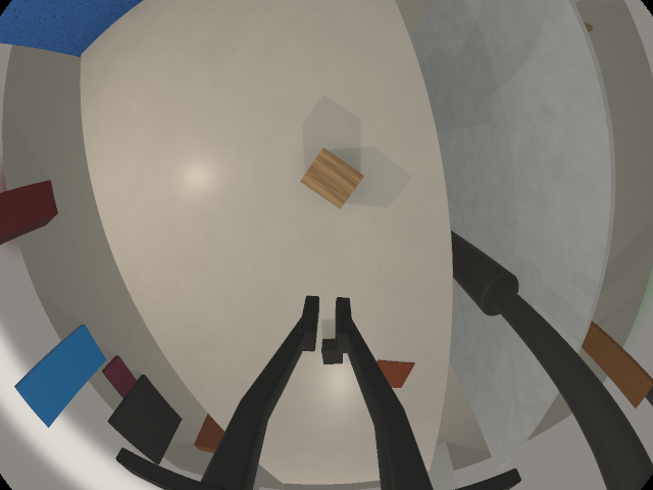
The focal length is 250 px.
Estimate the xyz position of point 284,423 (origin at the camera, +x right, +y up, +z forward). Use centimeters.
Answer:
(-11.2, -47.1, 53.3)

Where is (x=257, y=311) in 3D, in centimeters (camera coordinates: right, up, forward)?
(-12.1, -11.7, 41.3)

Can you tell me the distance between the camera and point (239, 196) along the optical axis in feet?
1.15

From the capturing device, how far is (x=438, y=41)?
0.57 meters

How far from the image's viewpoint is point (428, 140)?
311 mm

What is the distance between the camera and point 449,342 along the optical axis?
1.385 feet

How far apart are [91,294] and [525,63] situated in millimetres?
3136

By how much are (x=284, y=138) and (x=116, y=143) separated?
339mm

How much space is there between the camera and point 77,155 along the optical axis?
1194mm

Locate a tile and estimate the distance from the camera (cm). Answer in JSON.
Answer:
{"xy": [396, 372], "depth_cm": 44.7}

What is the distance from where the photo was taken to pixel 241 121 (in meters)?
0.31

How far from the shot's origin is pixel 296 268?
1.256 feet

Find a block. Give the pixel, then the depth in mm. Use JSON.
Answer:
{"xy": [332, 178], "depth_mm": 287}

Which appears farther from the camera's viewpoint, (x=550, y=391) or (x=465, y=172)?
(x=465, y=172)

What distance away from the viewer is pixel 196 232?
0.37m

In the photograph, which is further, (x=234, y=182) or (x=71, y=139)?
(x=71, y=139)

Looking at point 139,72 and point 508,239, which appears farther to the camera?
point 508,239

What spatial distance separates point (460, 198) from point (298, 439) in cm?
98.4

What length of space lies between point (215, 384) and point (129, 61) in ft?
2.39
